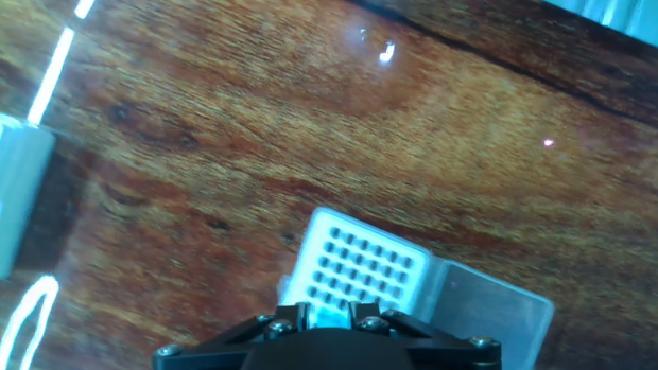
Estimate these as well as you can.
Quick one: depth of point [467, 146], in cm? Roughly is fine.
Point [467, 146] sits 39 cm from the camera.
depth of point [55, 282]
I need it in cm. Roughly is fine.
The z-distance from the camera to point [55, 282] is 38 cm.
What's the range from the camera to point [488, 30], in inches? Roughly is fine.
Point [488, 30] sits 15 in from the camera.
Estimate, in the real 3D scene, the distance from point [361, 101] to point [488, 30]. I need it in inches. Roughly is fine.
Point [361, 101] and point [488, 30] are 5 in apart.
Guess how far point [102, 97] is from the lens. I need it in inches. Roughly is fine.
The z-distance from the camera to point [102, 97] is 15 in.
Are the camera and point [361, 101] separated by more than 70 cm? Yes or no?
No
